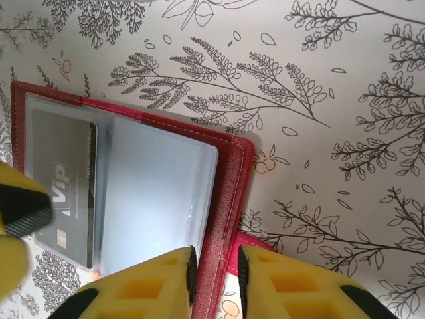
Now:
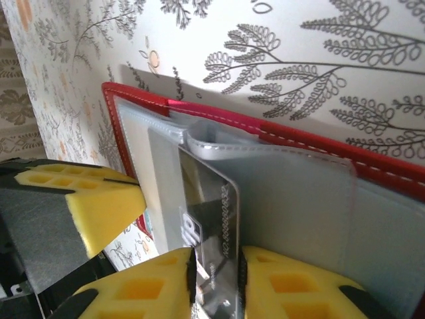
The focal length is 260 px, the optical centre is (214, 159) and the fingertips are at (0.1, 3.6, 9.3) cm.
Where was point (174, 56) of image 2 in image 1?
[86, 66]
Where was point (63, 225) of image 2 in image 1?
out of view
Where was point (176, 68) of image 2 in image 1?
[86, 75]
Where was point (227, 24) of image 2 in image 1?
[128, 51]
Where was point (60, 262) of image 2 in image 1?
out of view
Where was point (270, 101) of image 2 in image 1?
[152, 98]
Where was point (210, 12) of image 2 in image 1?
[117, 42]
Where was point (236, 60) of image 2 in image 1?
[132, 73]
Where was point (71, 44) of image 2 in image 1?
out of view
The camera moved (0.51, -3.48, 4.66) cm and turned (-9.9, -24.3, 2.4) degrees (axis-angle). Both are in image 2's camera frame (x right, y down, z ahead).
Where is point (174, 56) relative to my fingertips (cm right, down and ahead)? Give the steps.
Same point in image 1: (86, 66)
Lens distortion: small
With the camera's turn undone = (86, 66) rotated by (9.9, 24.3, -2.4) degrees = (197, 28)
Parallax in y = 28 − 56 = -28 px
Pixels from centre = 28 − 159 = -131 px
Depth = (focal length × move down − pixels from centre × move ahead) / parallax = (260 × (-3.48) − (-131) × 4.66) / (-28) = (-904.8 − (-610.46)) / (-28) = -294.34 / (-28) = 10.5 cm
Right of the camera = (x − centre x) × depth / focal length = (174 − 214) × 10.5 / 260 = -1.6 cm
Down from the camera = (y − centre y) × depth / focal length = (56 − 159) × 10.5 / 260 = -4.2 cm
From the fingertips = (right, down, depth) − fingertips = (-1.6, -4.2, 10.5) − (0.1, 3.6, 9.3) = (-1.7, -7.8, 1.2) cm
Is that point where the fingertips would close? no
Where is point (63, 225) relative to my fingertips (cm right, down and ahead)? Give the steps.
Same point in image 1: out of view, so can't triangulate
Depth by eye ≈ 12.3 cm
Right of the camera = (x − centre x) × depth / focal length = (63 − 214) × 12.3 / 260 = -7.1 cm
Down from the camera = (y − centre y) × depth / focal length = (225 − 159) × 12.3 / 260 = 3.1 cm
From the fingertips = (right, down, depth) − fingertips = (-7.1, 3.1, 12.3) − (0.1, 3.6, 9.3) = (-7.2, -0.5, 3.0) cm
Is that point where the fingertips would close? no
